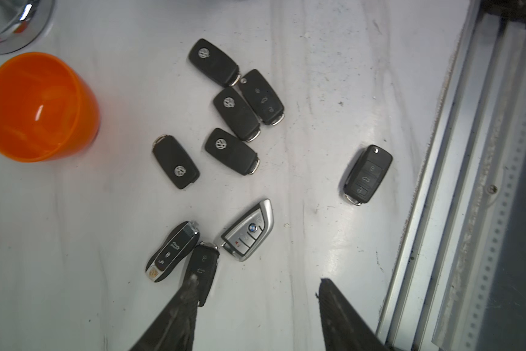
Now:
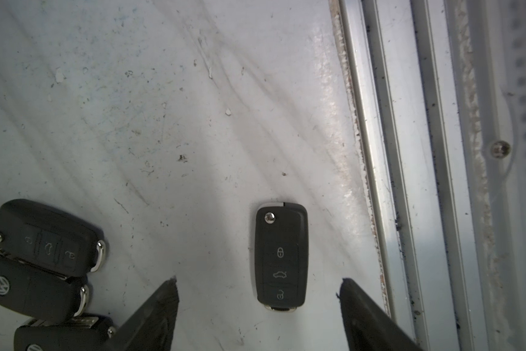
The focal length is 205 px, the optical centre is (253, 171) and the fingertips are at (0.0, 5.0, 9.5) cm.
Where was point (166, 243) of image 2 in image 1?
[308, 137]
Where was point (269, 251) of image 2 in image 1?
[366, 165]
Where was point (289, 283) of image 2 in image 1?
[368, 186]
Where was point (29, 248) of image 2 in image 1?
[255, 94]
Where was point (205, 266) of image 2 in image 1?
[320, 160]
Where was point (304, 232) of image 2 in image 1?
[387, 167]
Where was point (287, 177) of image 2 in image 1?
[385, 142]
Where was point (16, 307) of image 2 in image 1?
[228, 117]
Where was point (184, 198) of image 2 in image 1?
[330, 122]
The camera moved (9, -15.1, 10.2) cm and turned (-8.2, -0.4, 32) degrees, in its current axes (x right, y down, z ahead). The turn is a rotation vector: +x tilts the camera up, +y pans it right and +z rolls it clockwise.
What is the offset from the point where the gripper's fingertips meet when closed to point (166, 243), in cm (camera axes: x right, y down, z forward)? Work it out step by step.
In image 1: (308, 137)
Lens distortion: small
Without the rotation = (308, 137) rotated by (8.2, 0.4, -32) degrees = (276, 81)
Shift in y = 81 - 243 = -162 px
Pixels from centre = 81 - 171 = -90 px
Depth = (focal length · move down - pixels from centre · move ahead) / shift = (205 · (-15.1) - (-90) · 10.2) / (-162) = (-3095.5 - (-918)) / (-162) = -2177.5 / (-162) = 13.4 cm
Right of the camera ≈ -5.7 cm
Down from the camera ≈ 4.5 cm
From the fingertips = (right, down, depth) - fingertips = (-5.7, 4.5, 13.4) - (0.0, 5.0, 9.5) = (-5.7, -0.5, 3.9) cm
Is that point where the fingertips would close? no
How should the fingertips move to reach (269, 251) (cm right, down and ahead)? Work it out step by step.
In image 1: (366, 165)
Lens distortion: small
Without the rotation = (366, 165) rotated by (8.2, 0.4, -32) degrees = (343, 74)
Shift in y = 74 - 251 = -177 px
Pixels from centre = 74 - 171 = -97 px
Depth = (focal length · move down - pixels from centre · move ahead) / shift = (205 · (-15.1) - (-97) · 10.2) / (-177) = (-3095.5 - (-989.4)) / (-177) = -2106.1 / (-177) = 11.9 cm
Right of the camera ≈ 0.9 cm
Down from the camera ≈ 4.4 cm
From the fingertips = (right, down, depth) - fingertips = (0.9, 4.4, 11.9) - (0.0, 5.0, 9.5) = (0.9, -0.6, 2.4) cm
Is that point where the fingertips would close? no
